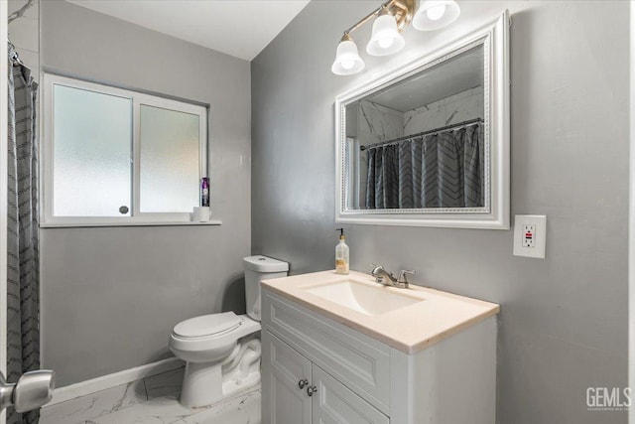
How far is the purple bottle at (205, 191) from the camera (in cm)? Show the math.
Opposite edges: (205, 176), (205, 206)
True span: about 22.6 cm
Span in pixels = 206 - 176 = 30 px
Focal length: about 300 px
Distance = focal length * true span / span in pixels = 300 * 22.6 / 30 = 226.0 cm
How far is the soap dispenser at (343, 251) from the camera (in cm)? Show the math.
Opposite edges: (342, 228), (342, 274)
True span: about 23.1 cm
Span in pixels = 274 - 228 = 46 px
Distance = focal length * true span / span in pixels = 300 * 23.1 / 46 = 150.7 cm
